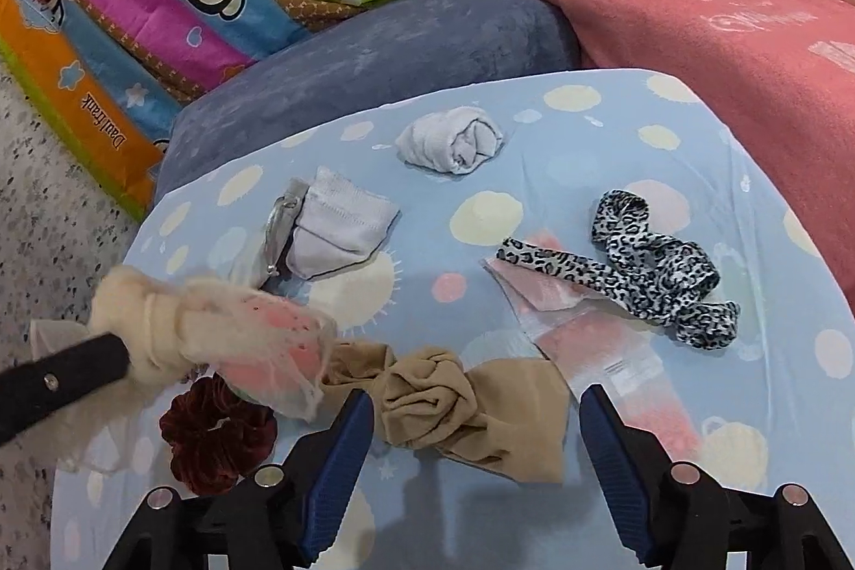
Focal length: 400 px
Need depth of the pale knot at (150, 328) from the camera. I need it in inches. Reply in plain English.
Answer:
I'd say 4 inches.
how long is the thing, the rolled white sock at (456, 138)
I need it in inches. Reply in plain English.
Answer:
It's about 3 inches long.
